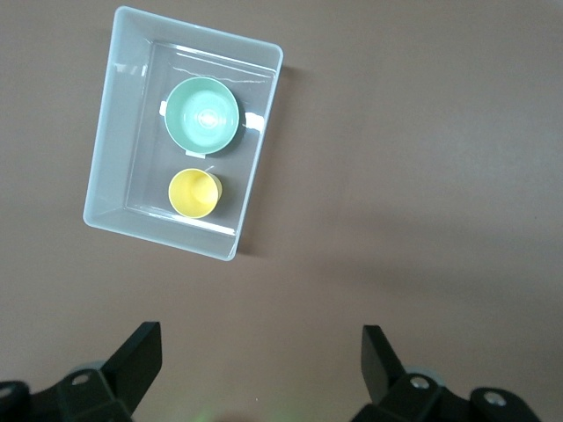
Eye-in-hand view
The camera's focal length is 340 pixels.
To get the yellow cup more centred, should the arm rotate the camera a bit left?
a. yes
b. no
a
Suppose the planner mirrors the frame horizontally. Which side, left or right, holds the yellow cup?
a. right
b. left
a
